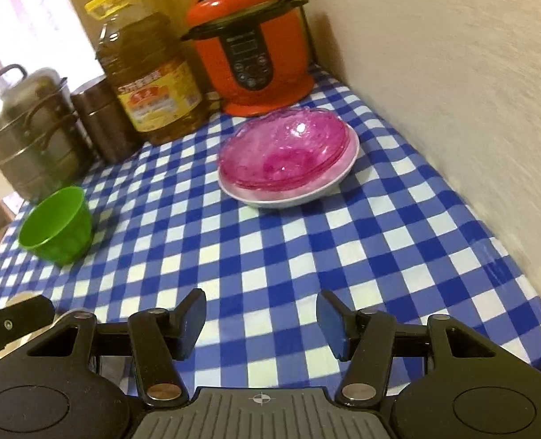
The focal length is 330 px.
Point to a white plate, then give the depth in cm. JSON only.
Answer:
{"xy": [289, 198], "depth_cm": 38.9}

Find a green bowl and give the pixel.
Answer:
(56, 225)

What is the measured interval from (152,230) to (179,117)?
0.915ft

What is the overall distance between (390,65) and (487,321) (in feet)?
1.192

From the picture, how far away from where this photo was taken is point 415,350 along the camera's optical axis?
82 mm

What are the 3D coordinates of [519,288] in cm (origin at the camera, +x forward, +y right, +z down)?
(25.2, 24.3, 6.8)

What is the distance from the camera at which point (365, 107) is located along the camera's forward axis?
1.791 ft

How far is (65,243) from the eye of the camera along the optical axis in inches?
17.67

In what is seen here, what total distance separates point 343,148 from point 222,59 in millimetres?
308

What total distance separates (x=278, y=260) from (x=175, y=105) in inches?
16.67

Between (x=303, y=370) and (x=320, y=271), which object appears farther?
(x=320, y=271)

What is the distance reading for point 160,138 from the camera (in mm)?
669

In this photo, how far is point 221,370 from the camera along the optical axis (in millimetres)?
293

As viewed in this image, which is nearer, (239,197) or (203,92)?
(239,197)

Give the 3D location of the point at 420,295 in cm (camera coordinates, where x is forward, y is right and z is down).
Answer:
(29.0, 14.4, 7.3)

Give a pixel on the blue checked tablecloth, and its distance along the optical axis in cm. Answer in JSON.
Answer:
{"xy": [351, 265], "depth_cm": 33.9}

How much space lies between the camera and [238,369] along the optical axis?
291 mm

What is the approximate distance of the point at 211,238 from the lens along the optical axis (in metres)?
0.431

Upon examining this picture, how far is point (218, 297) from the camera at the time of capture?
35.9cm

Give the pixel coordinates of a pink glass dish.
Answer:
(284, 152)

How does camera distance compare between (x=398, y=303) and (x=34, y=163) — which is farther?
(x=34, y=163)
